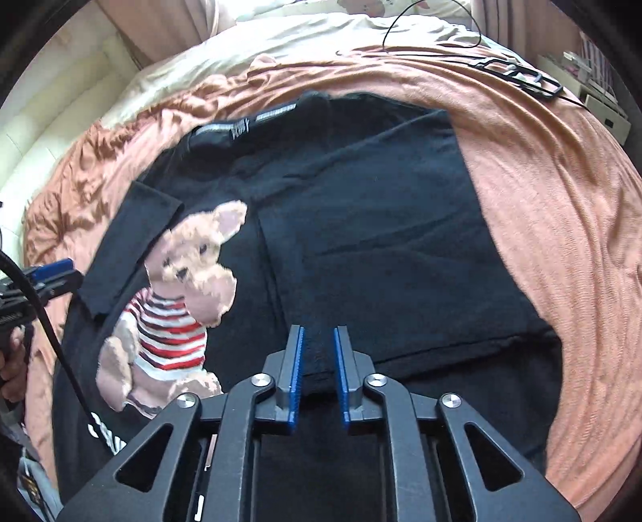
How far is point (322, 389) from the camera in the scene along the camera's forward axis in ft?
0.499

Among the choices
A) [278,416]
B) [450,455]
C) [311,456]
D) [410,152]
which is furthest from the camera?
[410,152]

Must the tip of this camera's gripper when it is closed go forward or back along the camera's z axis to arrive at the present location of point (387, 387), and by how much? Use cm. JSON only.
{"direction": "back", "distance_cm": 5.4}

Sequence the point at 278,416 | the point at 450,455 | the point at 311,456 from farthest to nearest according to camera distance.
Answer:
the point at 311,456 → the point at 278,416 → the point at 450,455

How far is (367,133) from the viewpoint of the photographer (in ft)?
0.763

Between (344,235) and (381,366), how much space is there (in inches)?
4.07

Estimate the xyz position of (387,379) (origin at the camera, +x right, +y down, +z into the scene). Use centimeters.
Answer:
(2.5, 3.7, 7.9)

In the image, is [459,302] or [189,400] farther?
[459,302]

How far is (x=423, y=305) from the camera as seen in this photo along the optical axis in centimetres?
16.5

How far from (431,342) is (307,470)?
11.9cm

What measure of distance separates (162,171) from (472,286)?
0.408m

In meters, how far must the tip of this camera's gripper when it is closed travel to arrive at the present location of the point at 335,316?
0.050

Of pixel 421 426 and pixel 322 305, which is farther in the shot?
pixel 322 305

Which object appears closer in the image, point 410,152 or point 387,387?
point 387,387

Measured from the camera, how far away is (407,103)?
233mm

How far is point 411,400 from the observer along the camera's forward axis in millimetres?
69

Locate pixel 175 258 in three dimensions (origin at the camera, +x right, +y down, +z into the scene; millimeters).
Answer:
(-144, -12, 235)

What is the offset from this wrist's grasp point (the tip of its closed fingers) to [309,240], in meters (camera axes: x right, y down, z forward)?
(-0.006, -0.060, 0.077)

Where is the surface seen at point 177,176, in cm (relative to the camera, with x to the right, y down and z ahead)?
(-19.0, -12.9, 29.6)

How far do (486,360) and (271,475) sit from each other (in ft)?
0.543

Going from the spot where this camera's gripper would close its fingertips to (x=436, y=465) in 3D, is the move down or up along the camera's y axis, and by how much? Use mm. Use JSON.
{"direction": "down", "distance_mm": 21}

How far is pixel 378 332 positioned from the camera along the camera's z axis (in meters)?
0.164

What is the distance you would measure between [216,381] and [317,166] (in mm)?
210

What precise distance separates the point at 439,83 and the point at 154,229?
40.2 centimetres

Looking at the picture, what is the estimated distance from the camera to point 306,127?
249mm

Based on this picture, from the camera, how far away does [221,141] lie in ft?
0.896

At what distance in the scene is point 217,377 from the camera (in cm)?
17.4
